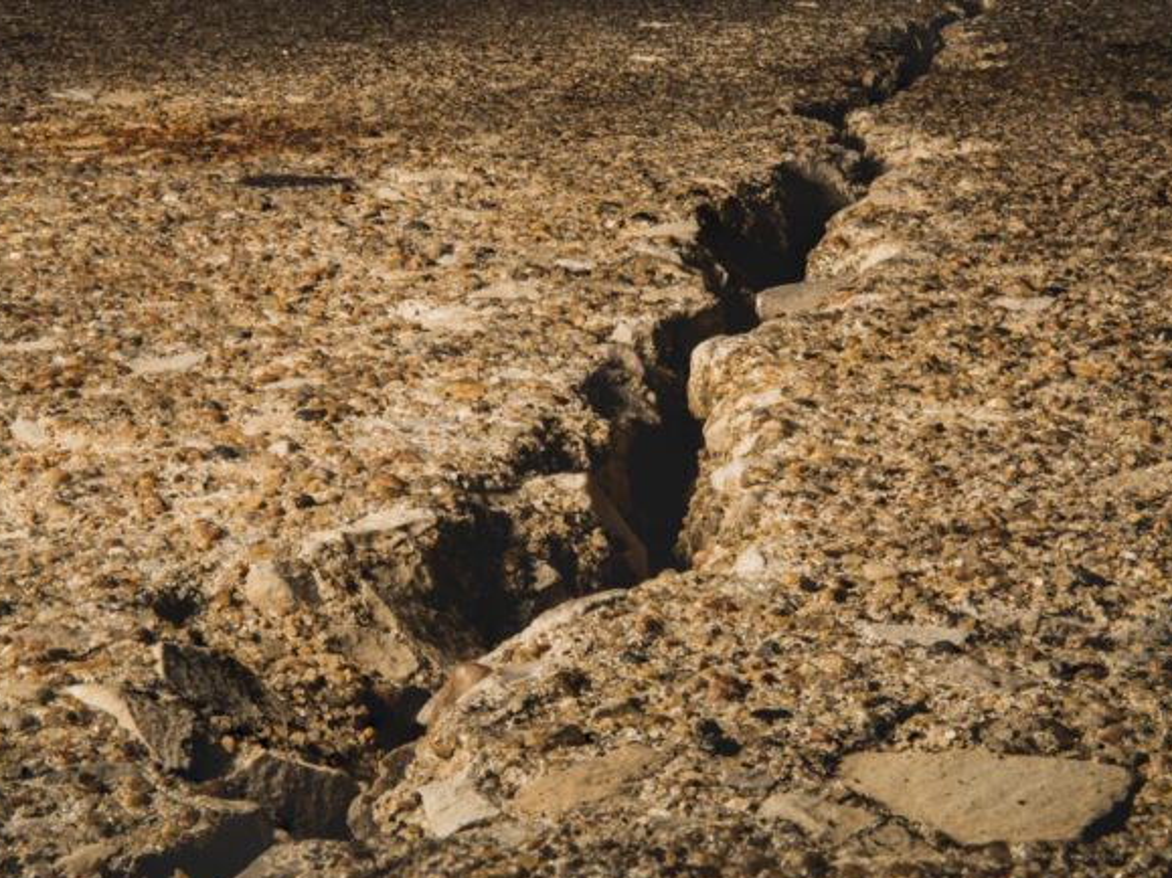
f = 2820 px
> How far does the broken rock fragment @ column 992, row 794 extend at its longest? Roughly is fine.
43mm
